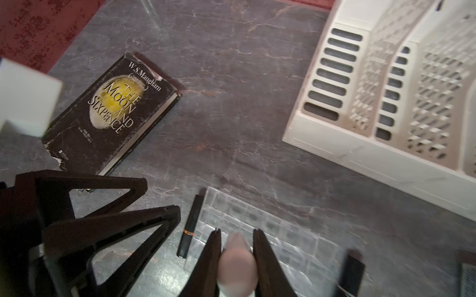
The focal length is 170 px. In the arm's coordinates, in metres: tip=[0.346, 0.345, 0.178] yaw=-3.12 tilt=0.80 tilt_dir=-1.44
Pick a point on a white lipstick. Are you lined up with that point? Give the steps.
White lipstick: at (238, 257)
Where the gripper would land, going straight down: (235, 240)
Error right in the image: about 0.003 m
Error up in the image: about -0.003 m
Image right, in the arm's axes = (cos(yaw), sin(yaw)) = (cos(-3.12), sin(-3.12)) = (-1.000, -0.022)
Image up, in the arm's axes = (-sin(yaw), cos(yaw)) = (0.022, -1.000)
Move = error right * image right + error up * image up = 0.003 * (-1.000, -0.022) + (-0.003) * (0.022, -1.000) = (-0.003, 0.003) m
Goal = tip + move = (0.346, 0.345) + (-0.003, 0.003) = (0.343, 0.348) m
Length of the move = sqrt((-0.003)^2 + 0.003^2) = 0.004 m
Lined up (within 0.02 m)? 0.004 < 0.02, so yes
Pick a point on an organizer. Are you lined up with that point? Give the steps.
Organizer: at (296, 231)
Where the gripper would land, going straight down: (235, 240)
Error right in the image: about 0.069 m
Error up in the image: about -0.013 m, after correcting for the viewing angle (in raw pixels, the point is above the landing spot)
Image right, in the arm's axes = (cos(yaw), sin(yaw)) = (cos(-3.12), sin(-3.12)) = (-1.000, -0.022)
Image up, in the arm's axes = (-sin(yaw), cos(yaw)) = (0.022, -1.000)
Move = error right * image right + error up * image up = 0.069 * (-1.000, -0.022) + (-0.013) * (0.022, -1.000) = (-0.069, 0.011) m
Goal = tip + move = (0.346, 0.345) + (-0.069, 0.011) = (0.277, 0.356) m
Length of the move = sqrt((-0.069)^2 + 0.011^2) = 0.070 m
Lined up (within 0.02 m)? 0.070 >= 0.02, so no
